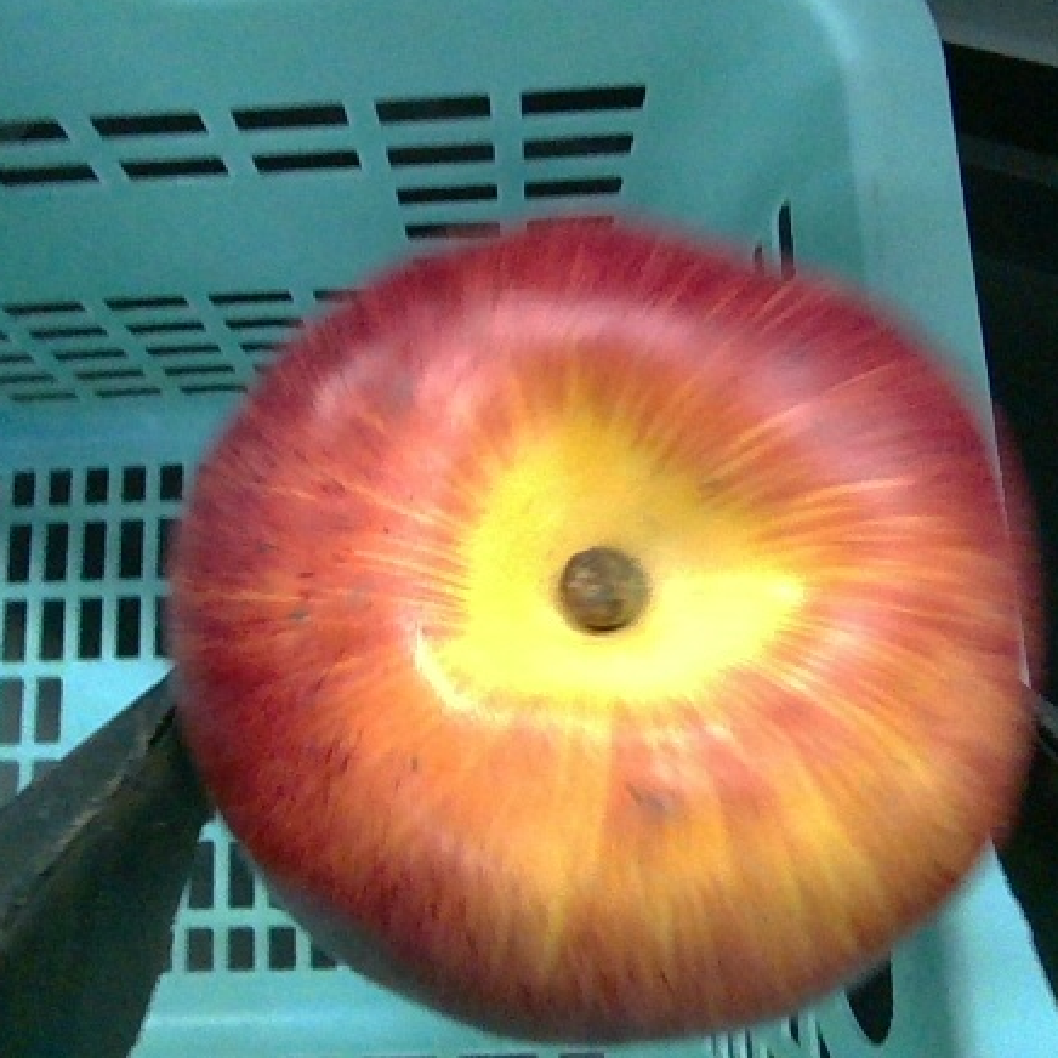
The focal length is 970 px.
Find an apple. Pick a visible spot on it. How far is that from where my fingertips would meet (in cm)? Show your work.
Where the fingertips would meet: pixel (586, 704), depth ≈ 10.0 cm
Apple: pixel (595, 624), depth ≈ 7.4 cm
Forward = object depth - fingertip depth = 7.4 - 10.0 = -2.6 cm
Right of the fingertips ≈ -0.1 cm
Down from the fingertips ≈ -1.2 cm
Distance = sqrt(forward^2 + right^2 + down^2) = sqrt((-2.6)^2 + (-0.1)^2 + (-1.2)^2) = 2.9 cm
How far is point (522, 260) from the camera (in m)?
0.08
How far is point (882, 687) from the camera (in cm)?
7.0
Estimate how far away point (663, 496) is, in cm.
7.4
